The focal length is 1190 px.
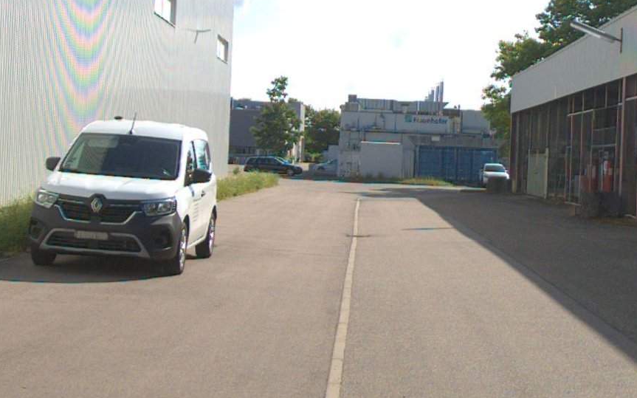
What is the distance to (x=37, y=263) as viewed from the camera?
14622 millimetres

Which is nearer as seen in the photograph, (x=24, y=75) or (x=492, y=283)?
(x=492, y=283)

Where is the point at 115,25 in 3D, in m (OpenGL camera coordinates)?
(-5.52, 4.51, -32.86)

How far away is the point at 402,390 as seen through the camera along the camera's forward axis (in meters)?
8.09

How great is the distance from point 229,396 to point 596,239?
16.9m

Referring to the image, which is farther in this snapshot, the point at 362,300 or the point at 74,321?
the point at 362,300

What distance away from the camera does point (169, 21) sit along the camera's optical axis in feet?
137

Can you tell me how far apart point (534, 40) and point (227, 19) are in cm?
2203

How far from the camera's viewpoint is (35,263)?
49.0 feet

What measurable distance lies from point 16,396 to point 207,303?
190 inches

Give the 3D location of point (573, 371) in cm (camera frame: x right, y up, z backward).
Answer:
(186, -120, -862)

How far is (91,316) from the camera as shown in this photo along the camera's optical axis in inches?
428

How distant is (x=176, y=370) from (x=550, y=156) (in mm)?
42789

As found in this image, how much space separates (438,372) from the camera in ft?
28.5

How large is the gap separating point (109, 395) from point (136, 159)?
9001 millimetres

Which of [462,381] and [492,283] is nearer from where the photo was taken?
[462,381]

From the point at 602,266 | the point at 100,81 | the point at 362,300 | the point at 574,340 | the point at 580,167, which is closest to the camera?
the point at 574,340

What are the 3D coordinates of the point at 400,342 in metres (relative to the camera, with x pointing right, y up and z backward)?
(0.71, -1.18, -10.32)

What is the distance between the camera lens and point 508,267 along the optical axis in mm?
16918

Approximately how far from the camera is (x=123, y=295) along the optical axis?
1246cm

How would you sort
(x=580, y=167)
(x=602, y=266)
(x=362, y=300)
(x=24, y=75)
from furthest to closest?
(x=580, y=167) → (x=24, y=75) → (x=602, y=266) → (x=362, y=300)

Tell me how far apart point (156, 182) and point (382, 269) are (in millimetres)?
3901

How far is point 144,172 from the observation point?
16426mm
